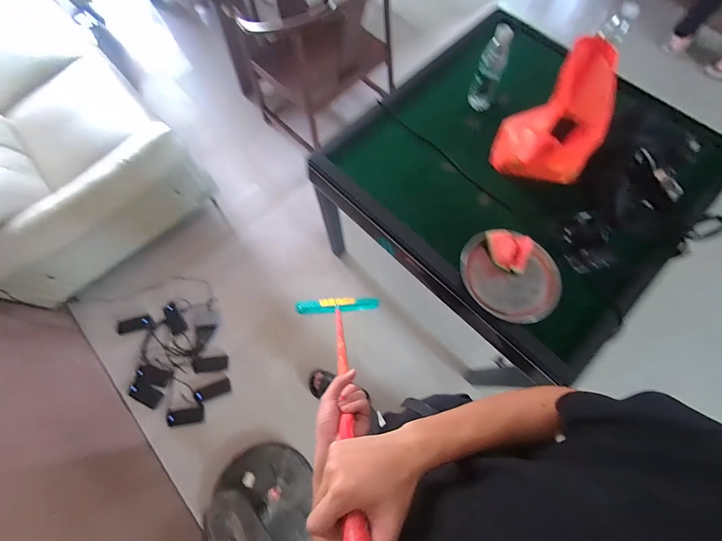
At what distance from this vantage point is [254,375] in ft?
5.04

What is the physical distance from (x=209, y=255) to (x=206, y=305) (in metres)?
0.26

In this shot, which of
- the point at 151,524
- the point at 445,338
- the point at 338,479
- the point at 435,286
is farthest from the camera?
the point at 445,338

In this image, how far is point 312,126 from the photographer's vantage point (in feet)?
5.26

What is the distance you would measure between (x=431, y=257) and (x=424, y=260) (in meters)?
0.02

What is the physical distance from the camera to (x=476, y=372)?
1.40 metres

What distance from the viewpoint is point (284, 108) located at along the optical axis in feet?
5.92

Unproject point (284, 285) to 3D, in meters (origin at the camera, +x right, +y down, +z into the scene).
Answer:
(-0.386, 0.075, 1.650)

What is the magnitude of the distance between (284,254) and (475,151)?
102.6 centimetres

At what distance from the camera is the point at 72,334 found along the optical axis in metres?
1.48

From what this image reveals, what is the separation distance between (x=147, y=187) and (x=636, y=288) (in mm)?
1832

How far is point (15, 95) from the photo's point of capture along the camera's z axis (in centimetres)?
159.8

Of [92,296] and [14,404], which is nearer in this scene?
[14,404]

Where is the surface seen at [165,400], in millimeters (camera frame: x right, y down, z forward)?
(-875, 582, 1458)

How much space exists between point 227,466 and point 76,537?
18.40 inches

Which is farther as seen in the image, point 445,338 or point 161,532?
point 445,338

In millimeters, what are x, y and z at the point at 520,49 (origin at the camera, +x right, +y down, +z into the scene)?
(587, -815, 1198)

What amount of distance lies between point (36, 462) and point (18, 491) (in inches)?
3.20

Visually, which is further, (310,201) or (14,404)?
(310,201)

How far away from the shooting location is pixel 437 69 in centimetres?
103.3

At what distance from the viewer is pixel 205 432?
1.41m

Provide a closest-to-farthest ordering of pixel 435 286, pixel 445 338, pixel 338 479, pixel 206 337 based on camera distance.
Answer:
1. pixel 338 479
2. pixel 435 286
3. pixel 206 337
4. pixel 445 338

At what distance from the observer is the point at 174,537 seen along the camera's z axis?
1177 millimetres
